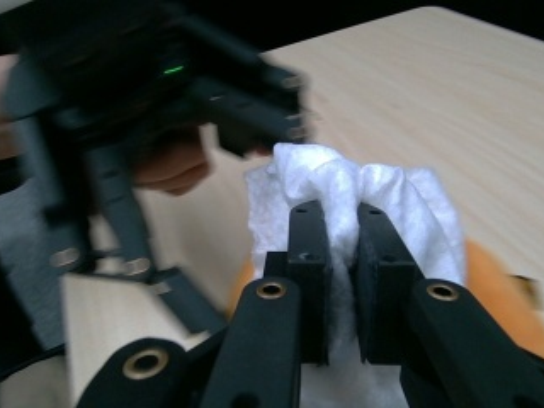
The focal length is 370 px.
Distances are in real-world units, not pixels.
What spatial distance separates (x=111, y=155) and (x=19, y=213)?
155.3 cm

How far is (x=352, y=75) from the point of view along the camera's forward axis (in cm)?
44.4

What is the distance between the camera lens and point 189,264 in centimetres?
27.2

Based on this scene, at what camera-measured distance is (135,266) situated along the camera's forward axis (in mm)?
126

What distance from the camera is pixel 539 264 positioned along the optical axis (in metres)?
0.230

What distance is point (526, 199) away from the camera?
0.270 meters

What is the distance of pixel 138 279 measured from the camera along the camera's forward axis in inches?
5.00

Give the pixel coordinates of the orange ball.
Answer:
(498, 298)

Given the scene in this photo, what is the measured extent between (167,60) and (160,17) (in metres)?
0.015

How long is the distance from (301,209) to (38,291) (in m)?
1.295

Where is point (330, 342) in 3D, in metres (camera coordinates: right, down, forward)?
(0.013, 0.032, 0.083)

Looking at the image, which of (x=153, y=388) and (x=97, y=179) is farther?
(x=97, y=179)

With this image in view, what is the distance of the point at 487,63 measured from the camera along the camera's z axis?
0.428 meters

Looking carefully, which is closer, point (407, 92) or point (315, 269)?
point (315, 269)

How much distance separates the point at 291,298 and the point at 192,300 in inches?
2.84

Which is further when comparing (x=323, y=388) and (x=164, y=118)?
(x=164, y=118)

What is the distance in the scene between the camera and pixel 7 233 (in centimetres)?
135.5

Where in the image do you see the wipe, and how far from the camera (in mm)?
[337, 192], 100 mm

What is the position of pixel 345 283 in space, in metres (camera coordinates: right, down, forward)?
(0.018, 0.019, 0.087)
